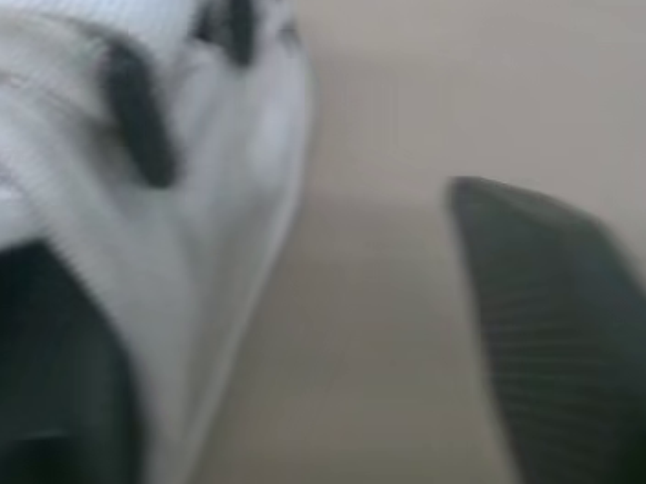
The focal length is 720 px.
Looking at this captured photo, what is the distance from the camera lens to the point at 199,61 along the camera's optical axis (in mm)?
94

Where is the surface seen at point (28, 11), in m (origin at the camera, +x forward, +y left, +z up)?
(0.071, 0.031, 0.024)

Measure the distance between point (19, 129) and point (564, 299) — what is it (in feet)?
0.175

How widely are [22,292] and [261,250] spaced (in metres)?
0.061

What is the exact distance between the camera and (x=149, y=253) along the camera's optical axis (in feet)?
0.242

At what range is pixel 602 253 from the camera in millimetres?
75

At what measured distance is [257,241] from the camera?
118 millimetres

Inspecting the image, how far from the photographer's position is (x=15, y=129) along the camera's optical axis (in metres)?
0.062

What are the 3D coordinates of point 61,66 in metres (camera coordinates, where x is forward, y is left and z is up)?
(0.068, 0.026, 0.017)

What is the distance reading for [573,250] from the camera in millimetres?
75

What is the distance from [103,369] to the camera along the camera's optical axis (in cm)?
6.0

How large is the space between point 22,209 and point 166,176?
0.063 ft

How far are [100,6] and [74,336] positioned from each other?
1.46 inches

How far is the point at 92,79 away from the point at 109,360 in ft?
0.093

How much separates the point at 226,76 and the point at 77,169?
0.045m

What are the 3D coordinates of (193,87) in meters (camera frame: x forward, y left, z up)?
(0.092, 0.017, 0.020)

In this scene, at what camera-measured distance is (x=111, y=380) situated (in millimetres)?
61

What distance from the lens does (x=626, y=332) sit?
0.223 feet
